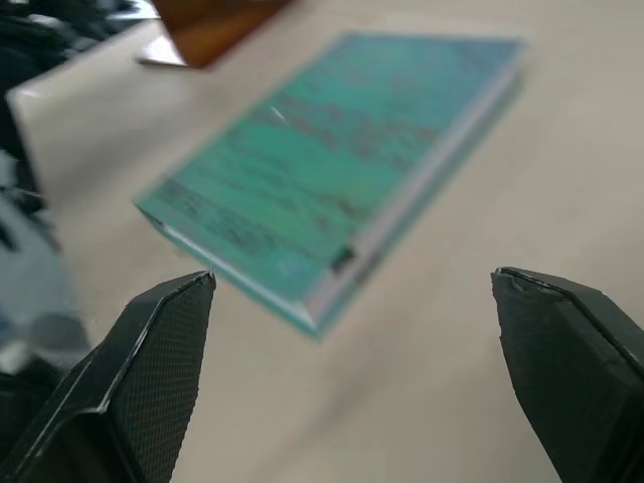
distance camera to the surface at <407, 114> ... 26.5 centimeters
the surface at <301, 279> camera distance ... 19.7 centimeters
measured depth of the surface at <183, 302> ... 8.2 centimeters
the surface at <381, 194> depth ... 22.1 centimeters
